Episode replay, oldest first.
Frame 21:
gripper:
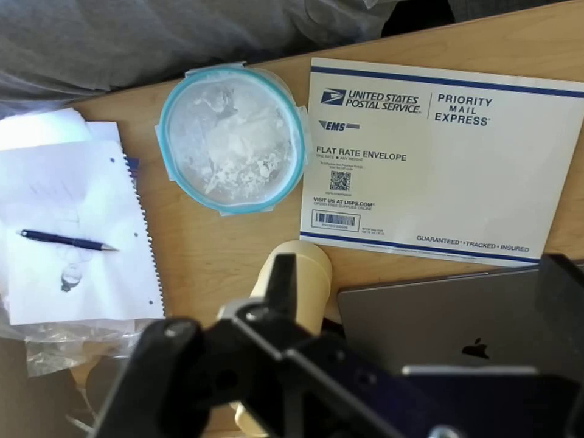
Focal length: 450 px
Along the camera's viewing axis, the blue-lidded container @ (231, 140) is 49.0 cm out.
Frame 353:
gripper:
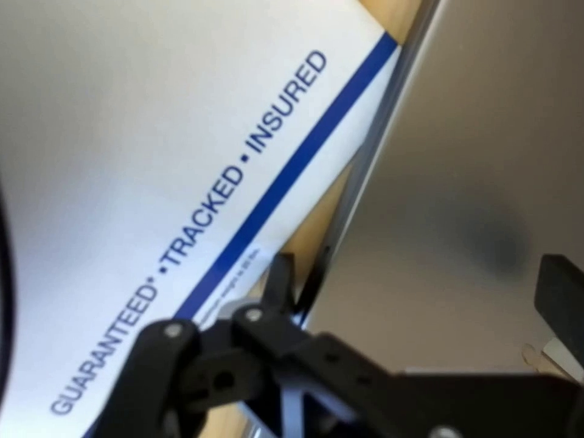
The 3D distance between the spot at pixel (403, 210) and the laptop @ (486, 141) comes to 3.8 cm.
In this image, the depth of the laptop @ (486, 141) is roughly 15.2 cm.
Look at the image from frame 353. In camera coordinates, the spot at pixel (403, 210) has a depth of 15.5 cm.
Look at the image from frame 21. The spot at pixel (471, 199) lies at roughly 53.2 cm from the camera.
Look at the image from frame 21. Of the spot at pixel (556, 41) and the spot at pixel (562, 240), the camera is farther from the spot at pixel (562, 240).
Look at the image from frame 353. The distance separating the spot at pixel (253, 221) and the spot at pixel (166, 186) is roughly 2.9 cm.
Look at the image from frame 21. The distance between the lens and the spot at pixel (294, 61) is 51.4 cm.
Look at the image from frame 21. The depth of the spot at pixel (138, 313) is 66.6 cm.
